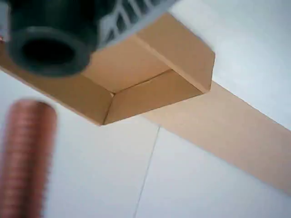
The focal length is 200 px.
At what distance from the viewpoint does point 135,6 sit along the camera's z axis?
0.349 metres
